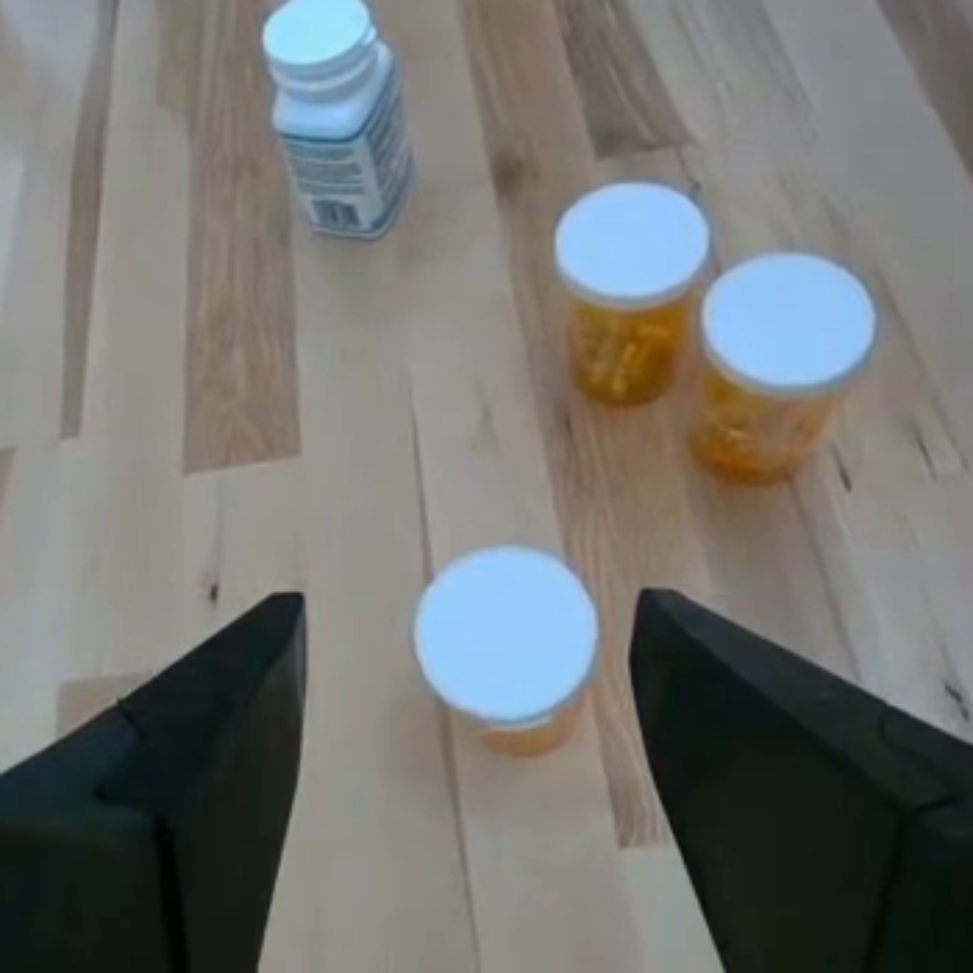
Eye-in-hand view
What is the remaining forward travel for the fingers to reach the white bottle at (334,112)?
Close to 10 inches.
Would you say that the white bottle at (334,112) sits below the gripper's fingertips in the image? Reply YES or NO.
NO.
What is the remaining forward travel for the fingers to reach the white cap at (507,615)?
Close to 4 inches.
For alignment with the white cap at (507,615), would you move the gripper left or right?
Confirmed: right.
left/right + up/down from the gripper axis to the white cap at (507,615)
Shift 1 inch to the right and 2 inches down.
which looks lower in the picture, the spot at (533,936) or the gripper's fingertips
In the picture, the spot at (533,936) appears lower than the gripper's fingertips.
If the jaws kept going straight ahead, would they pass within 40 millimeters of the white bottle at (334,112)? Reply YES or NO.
NO
